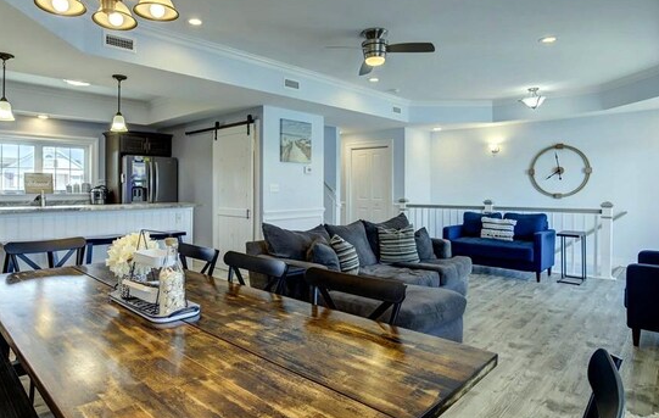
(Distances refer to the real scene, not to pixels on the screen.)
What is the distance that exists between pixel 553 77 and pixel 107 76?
17.7ft

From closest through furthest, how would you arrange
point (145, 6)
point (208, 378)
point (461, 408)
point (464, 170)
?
1. point (208, 378)
2. point (145, 6)
3. point (461, 408)
4. point (464, 170)

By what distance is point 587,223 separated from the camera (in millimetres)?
7071

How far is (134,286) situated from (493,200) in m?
7.42

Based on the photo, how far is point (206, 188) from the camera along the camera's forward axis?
22.1 feet

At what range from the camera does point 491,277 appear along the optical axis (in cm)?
624

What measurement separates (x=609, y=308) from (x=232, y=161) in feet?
16.1

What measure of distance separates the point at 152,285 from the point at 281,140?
4.22m

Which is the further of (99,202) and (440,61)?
(99,202)

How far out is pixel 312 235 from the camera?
4.10m

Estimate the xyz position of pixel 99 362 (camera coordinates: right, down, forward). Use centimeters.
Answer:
(-69, 46, 123)

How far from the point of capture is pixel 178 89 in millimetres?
4699

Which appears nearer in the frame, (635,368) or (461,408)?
(461,408)

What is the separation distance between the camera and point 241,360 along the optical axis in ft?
4.18

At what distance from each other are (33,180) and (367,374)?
568 centimetres

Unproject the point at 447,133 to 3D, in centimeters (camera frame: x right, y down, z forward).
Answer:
(232, -149, 855)

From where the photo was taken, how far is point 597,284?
19.0 ft

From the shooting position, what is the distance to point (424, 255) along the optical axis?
193 inches

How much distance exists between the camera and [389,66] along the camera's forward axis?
509cm

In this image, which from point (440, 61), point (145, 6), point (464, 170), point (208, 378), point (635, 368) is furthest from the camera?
point (464, 170)

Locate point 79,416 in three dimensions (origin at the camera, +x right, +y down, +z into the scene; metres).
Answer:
(-0.57, 0.47, 0.94)

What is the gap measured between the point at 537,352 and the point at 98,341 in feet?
10.5

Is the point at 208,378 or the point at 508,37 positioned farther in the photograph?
the point at 508,37
